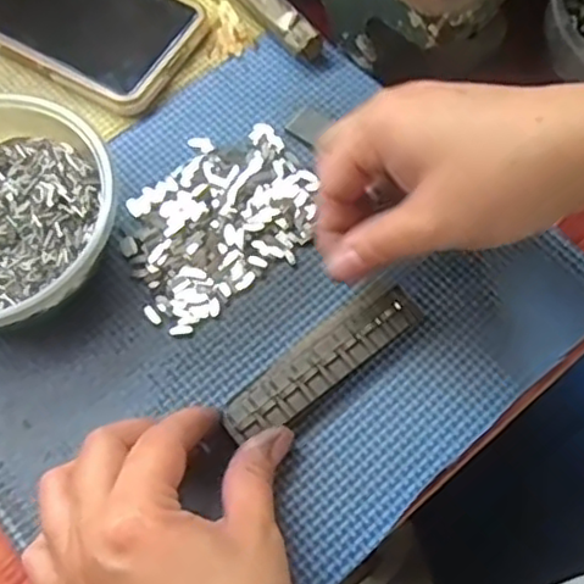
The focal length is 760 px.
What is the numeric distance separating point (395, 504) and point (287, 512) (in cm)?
4.6

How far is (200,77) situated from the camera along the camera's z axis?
0.41 meters

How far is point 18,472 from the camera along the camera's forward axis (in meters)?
0.32

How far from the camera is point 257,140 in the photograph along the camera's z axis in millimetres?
387

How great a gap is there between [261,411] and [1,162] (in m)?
0.17

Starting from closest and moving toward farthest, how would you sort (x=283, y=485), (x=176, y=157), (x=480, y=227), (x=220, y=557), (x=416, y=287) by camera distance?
(x=220, y=557) → (x=480, y=227) → (x=283, y=485) → (x=416, y=287) → (x=176, y=157)

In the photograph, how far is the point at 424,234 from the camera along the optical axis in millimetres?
290

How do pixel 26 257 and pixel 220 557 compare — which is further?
pixel 26 257

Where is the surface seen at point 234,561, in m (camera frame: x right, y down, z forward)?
(-0.019, 0.091, 0.254)

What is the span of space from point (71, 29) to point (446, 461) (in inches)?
11.71

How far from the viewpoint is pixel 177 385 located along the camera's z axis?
33.6 cm

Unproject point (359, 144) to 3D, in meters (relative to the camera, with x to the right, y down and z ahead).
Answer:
(0.026, -0.057, 0.296)

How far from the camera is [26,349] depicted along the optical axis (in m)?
0.35

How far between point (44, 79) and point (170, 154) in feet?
0.28

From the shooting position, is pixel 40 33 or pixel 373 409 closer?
pixel 373 409

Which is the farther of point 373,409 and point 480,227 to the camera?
point 373,409

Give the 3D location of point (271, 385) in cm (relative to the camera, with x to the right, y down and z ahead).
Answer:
(-0.9, 4.0, 32.2)

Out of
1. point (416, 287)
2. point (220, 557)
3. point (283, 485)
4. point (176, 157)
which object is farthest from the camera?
point (176, 157)

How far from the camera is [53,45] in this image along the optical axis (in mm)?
409

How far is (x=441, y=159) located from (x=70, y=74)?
0.22 metres

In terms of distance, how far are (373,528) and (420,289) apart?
10.9 cm

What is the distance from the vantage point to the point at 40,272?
1.100ft

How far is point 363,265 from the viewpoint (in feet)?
1.02
